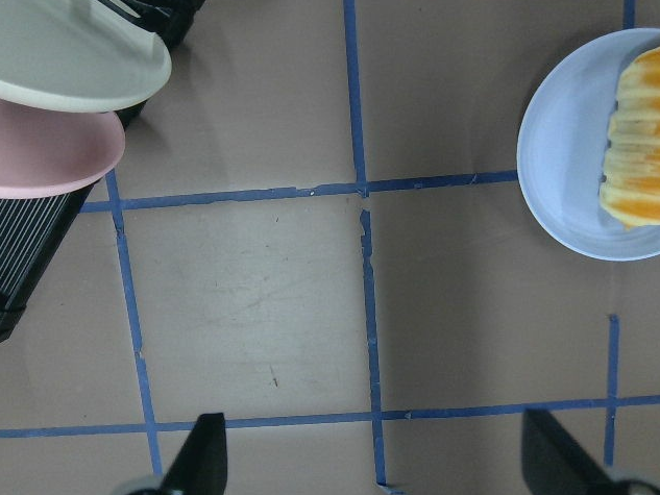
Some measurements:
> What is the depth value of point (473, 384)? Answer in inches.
About 19.6 in from the camera.
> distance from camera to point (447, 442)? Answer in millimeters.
That's 513 mm.
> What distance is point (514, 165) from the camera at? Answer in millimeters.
I'd say 455 mm.
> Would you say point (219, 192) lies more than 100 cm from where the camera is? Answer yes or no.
No
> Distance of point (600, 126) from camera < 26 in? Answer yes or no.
Yes
